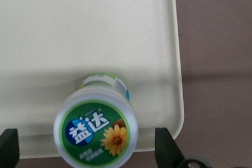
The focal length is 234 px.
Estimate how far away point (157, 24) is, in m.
0.221
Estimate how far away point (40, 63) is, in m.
0.231
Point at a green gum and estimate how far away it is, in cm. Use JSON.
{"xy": [95, 137], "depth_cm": 15.0}
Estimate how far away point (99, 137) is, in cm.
15.0
